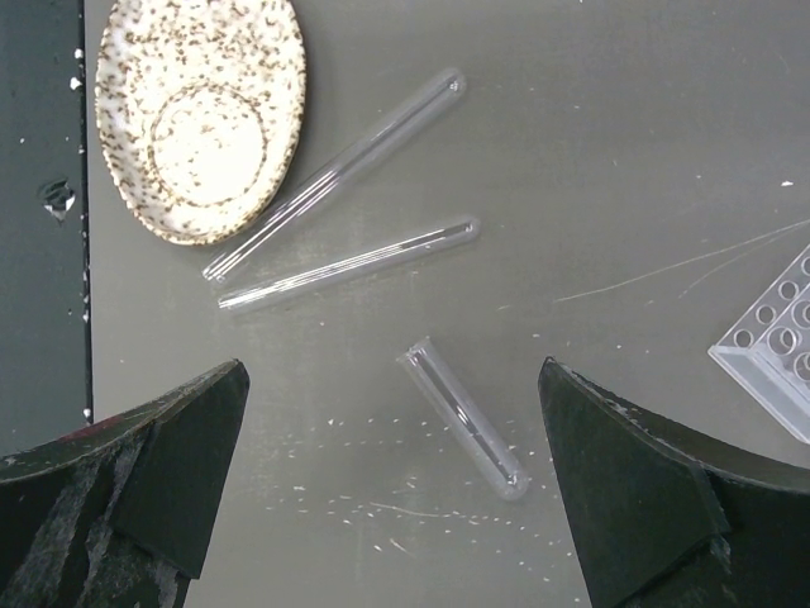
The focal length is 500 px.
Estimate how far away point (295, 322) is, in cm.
27.9
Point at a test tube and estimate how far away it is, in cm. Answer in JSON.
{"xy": [428, 370], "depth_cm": 27.9}
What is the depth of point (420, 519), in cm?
27.8
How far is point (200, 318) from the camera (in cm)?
27.8
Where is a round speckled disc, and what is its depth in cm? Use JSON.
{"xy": [200, 79], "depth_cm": 27.4}
